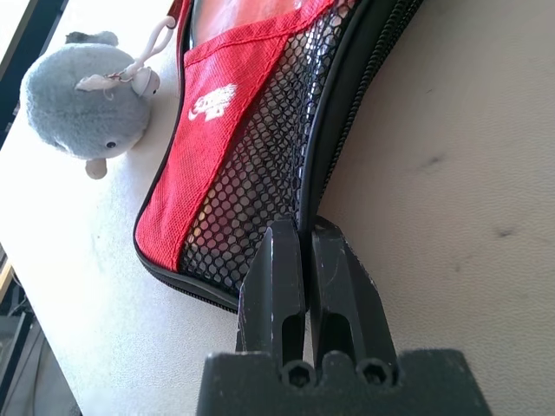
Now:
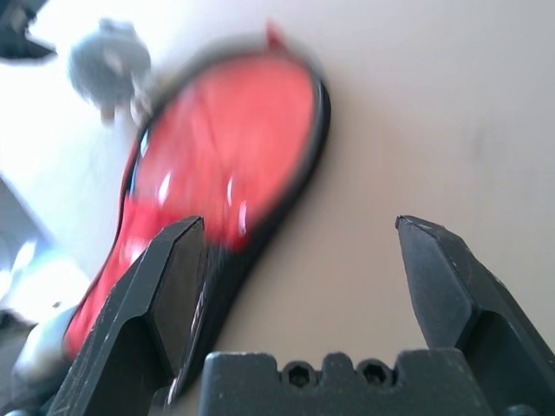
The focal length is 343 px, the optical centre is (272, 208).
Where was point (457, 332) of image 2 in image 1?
on the gripper
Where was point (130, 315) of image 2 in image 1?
on the gripper
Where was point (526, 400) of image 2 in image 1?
on the gripper
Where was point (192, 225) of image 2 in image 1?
on the gripper
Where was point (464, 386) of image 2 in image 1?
on the gripper
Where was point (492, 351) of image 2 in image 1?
on the gripper
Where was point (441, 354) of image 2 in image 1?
on the gripper
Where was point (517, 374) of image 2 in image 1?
on the gripper
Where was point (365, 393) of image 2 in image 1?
on the gripper
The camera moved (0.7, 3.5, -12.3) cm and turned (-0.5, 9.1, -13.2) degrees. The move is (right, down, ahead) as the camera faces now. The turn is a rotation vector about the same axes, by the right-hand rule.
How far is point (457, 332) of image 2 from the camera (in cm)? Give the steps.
Same point in image 1: it moves with the camera, so can't triangulate
Depth ≈ 8.0 cm
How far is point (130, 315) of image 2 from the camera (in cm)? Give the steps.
Same point in image 1: it moves with the camera, so can't triangulate
Depth ≈ 7.5 cm
